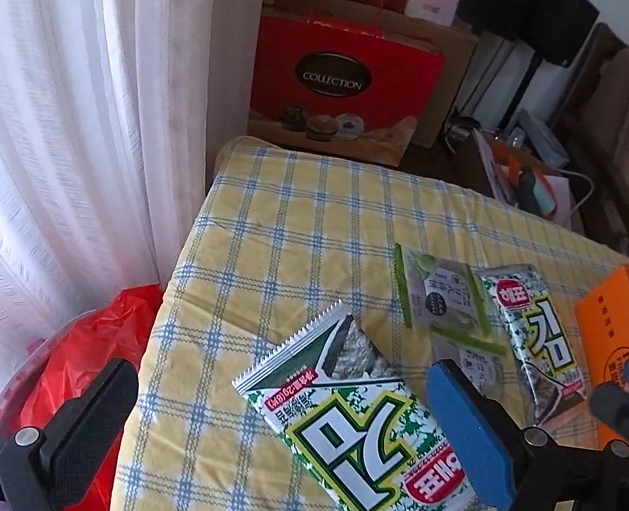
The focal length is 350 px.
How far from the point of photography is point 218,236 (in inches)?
9.78

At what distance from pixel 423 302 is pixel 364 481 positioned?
12.1 cm

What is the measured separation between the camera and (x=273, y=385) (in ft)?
0.598

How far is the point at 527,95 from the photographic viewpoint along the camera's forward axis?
90.6 cm

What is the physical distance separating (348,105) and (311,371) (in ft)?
1.530

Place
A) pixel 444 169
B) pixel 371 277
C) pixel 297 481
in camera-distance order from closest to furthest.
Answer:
pixel 297 481 → pixel 371 277 → pixel 444 169

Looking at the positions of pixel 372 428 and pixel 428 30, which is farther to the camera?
pixel 428 30

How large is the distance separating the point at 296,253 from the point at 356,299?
0.054 meters

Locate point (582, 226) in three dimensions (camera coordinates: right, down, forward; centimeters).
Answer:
(67.0, -7.3, 68.8)

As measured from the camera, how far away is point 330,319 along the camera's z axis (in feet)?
0.661

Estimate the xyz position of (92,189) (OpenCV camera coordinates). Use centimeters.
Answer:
(-17.4, -5.4, 23.5)

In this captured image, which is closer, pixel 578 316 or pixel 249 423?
pixel 249 423

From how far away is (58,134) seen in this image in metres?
0.179

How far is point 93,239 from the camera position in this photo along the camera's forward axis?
0.919 feet

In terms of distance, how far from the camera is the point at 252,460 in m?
0.164

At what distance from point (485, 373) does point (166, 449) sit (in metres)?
0.199

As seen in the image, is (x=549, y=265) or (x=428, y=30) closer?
(x=549, y=265)

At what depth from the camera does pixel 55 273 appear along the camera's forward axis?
296 millimetres

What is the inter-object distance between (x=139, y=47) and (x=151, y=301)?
8.97 inches

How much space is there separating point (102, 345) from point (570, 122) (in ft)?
3.975

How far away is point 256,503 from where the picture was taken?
150 millimetres

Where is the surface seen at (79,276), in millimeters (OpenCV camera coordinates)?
(-257, 23, 326)

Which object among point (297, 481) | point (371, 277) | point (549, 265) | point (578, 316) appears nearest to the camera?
point (297, 481)
